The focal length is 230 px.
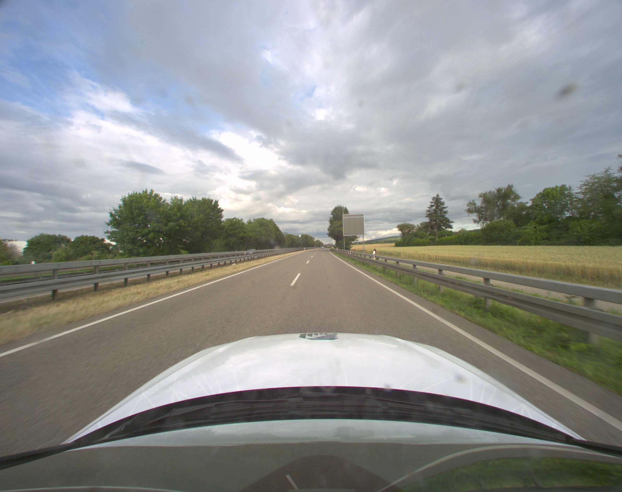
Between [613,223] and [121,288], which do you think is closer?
[121,288]

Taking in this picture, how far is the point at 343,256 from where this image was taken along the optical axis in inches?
1265

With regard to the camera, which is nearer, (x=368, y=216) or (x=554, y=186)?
(x=368, y=216)

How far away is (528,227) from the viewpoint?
40065 mm

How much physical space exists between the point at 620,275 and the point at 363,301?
13.1 metres

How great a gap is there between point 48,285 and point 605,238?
5025 cm

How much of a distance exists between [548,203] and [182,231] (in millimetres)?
61983

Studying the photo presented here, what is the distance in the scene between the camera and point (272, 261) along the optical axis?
23551mm

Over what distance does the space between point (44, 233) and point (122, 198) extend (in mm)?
83384

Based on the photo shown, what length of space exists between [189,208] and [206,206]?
26.5 feet

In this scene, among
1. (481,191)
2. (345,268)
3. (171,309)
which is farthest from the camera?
(481,191)

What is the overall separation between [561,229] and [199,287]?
2291 inches

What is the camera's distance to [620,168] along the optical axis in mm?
33844

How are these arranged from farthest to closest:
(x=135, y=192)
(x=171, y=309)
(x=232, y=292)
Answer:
1. (x=135, y=192)
2. (x=232, y=292)
3. (x=171, y=309)

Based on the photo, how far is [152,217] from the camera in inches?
1146

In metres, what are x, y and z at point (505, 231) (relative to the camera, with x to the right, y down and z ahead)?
(36.81, -2.50, 45.18)

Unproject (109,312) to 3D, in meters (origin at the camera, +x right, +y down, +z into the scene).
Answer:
(-4.91, 1.61, 5.55)

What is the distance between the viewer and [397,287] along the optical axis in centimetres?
818

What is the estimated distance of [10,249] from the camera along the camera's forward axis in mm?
71181

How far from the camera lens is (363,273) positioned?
12602 millimetres

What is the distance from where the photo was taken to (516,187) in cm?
5932

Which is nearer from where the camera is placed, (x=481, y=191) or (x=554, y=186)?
(x=554, y=186)

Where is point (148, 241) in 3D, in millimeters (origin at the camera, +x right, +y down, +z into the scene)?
(-21233, -405, 29601)
